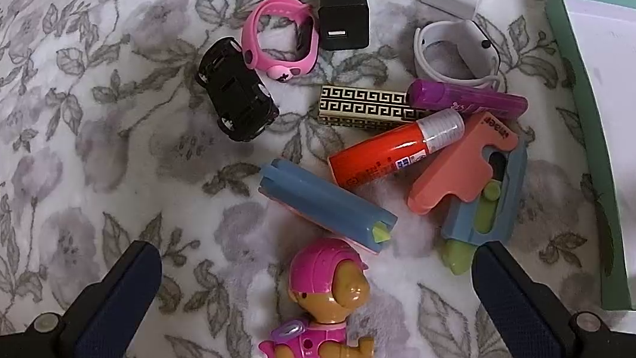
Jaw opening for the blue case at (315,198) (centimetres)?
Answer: 2.0 centimetres.
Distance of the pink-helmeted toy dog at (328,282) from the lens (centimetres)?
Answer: 15.5 centimetres.
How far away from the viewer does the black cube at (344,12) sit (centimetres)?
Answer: 21.0 centimetres.
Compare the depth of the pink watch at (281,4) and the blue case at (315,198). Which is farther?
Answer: The pink watch.
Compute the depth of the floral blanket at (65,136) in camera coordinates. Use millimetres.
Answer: 243 millimetres.
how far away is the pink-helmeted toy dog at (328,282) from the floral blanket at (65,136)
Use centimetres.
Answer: 23.1 centimetres.
